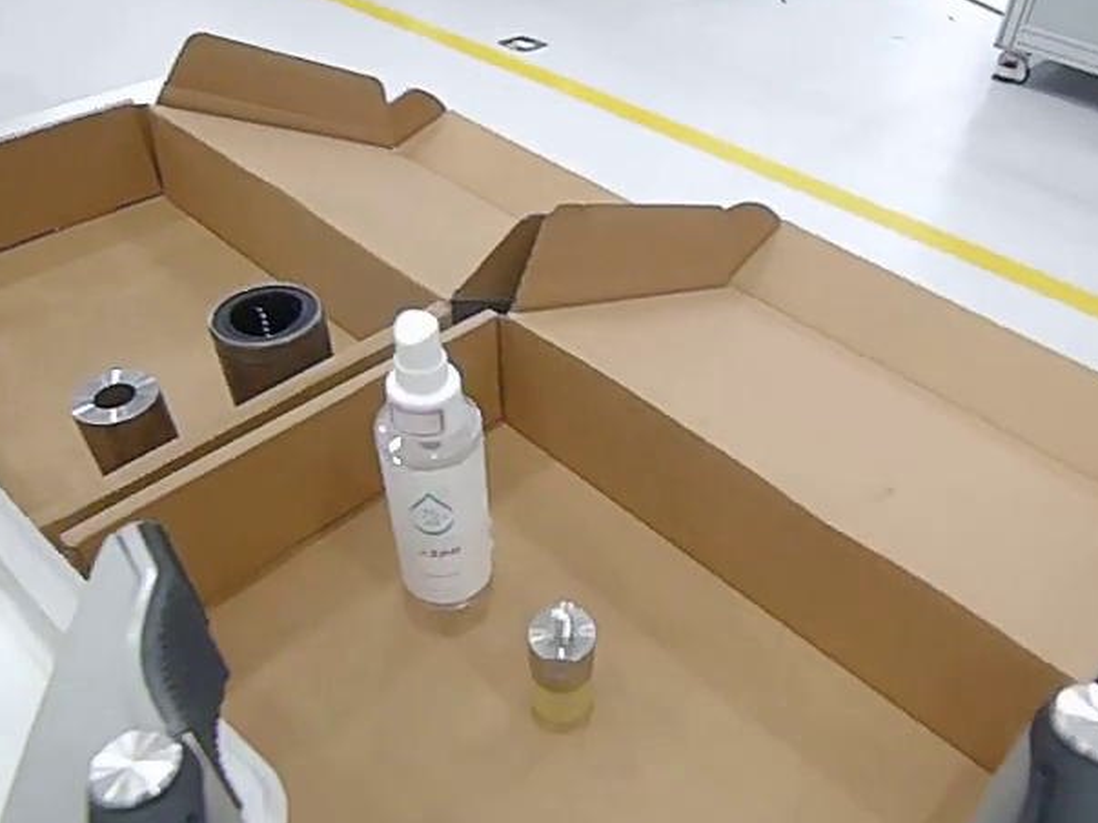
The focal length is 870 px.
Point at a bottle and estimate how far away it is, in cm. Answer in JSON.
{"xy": [439, 488], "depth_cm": 32.6}
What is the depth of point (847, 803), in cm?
33.1
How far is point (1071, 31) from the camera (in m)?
2.345
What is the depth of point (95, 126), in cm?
54.0
